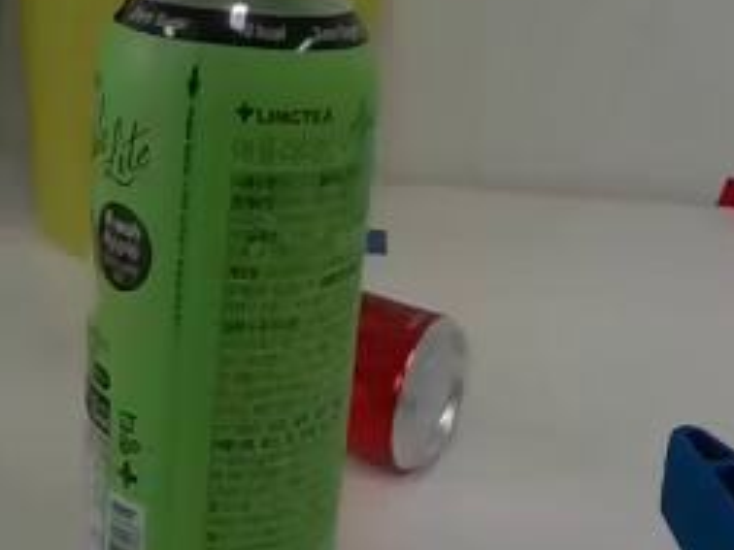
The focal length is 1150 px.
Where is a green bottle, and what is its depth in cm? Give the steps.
Pixel: (225, 330)
Edges: (94, 258), (361, 270)
Apparent size = sqrt((361 - 94)**2 + (270 - 258)**2) = 267 px
Actual size ~ 5.9 cm
Distance = focal length * actual size / apparent size = 1150 * 5.9 / 267 = 25.4 cm
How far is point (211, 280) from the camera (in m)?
0.235
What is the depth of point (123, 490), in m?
0.257
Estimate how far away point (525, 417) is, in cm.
42.6
